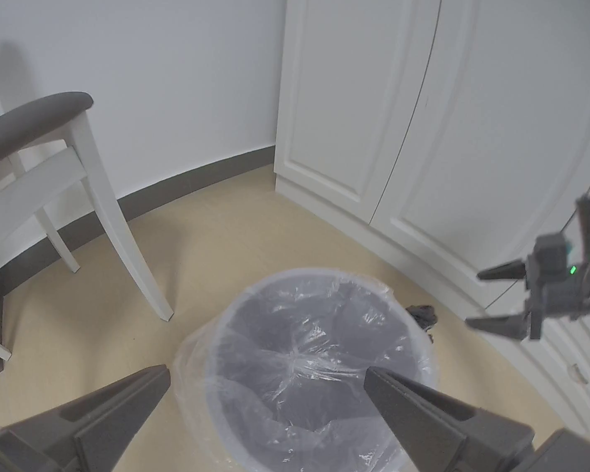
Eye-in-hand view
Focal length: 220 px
[request] Out of the spot at pixel (250, 190) and the spot at pixel (324, 384), which is closer in?
1: the spot at pixel (324, 384)
2: the spot at pixel (250, 190)
[reply] 1
[request] how far away is the spot at pixel (283, 101) from the camera in this shot
1: 62.3 cm
2: 41.2 cm
3: 27.2 cm
4: 18.0 cm
[reply] 1
[request] Could you estimate how far the spot at pixel (94, 201) is from the camera?
1: 19.7 cm
2: 30.1 cm
[reply] 1
[request] Could you estimate how far the spot at pixel (102, 98) is from the camera?
1: 177.8 cm
2: 381.3 cm
3: 82.9 cm
4: 38.6 cm
[reply] 4
